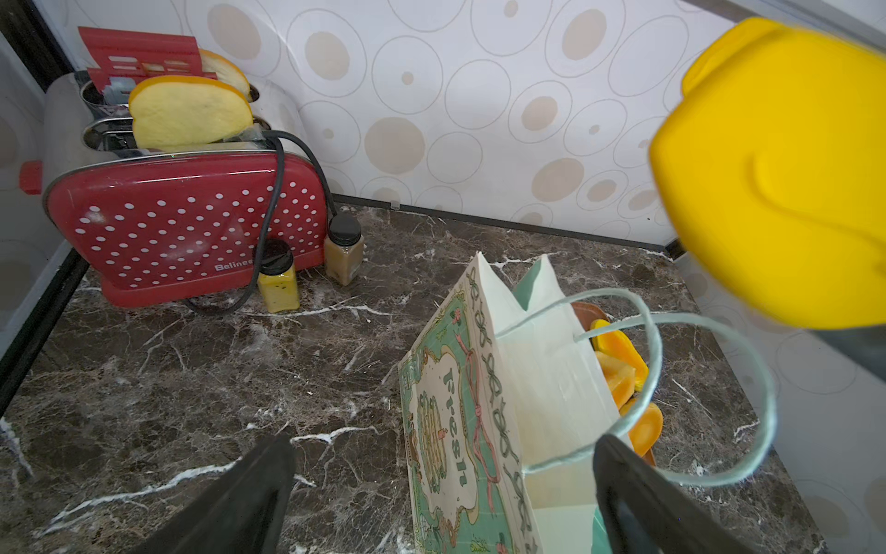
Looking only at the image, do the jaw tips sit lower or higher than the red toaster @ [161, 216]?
Lower
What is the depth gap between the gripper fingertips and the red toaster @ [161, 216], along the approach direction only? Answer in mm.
238 mm
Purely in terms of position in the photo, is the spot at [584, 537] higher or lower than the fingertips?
Lower
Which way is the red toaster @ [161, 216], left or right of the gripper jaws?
Left
